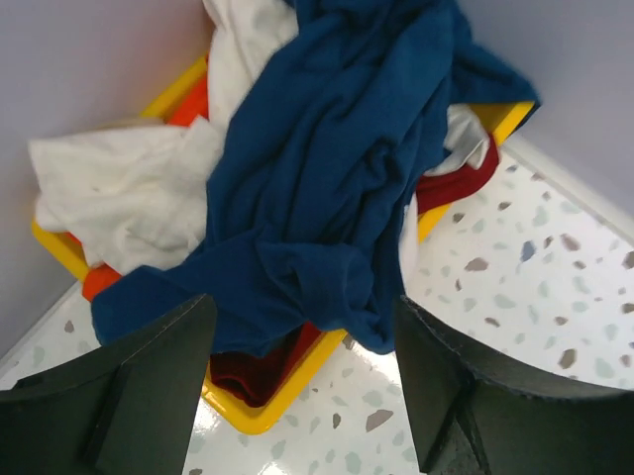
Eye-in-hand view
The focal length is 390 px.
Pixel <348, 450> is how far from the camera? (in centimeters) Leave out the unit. 32.8
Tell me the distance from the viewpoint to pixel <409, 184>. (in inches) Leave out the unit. 10.4
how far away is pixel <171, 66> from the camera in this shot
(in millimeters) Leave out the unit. 319
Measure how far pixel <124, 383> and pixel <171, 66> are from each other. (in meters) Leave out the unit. 0.308
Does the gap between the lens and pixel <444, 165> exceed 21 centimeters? yes
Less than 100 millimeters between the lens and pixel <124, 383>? yes
